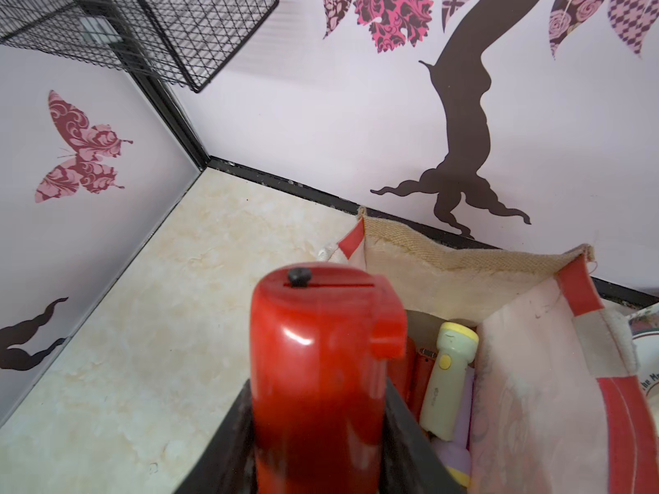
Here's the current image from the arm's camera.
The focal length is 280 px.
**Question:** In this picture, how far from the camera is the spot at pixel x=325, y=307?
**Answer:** 64 mm

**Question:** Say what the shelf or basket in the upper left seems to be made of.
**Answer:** Black metal wire

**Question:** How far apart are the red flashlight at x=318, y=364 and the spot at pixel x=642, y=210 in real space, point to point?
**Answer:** 500 mm

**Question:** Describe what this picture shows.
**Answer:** A gripper holds a shiny red object beside an open fabric bin with flashlights inside, on a pale surface against white walls decorated with a tree and a butterfly.

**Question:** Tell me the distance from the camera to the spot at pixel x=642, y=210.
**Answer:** 363 mm

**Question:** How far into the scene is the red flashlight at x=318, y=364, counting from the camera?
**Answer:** 62 mm

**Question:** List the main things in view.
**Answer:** Red object, gripper, fabric bin, flashlights, wire basket, butterfly and tree decals

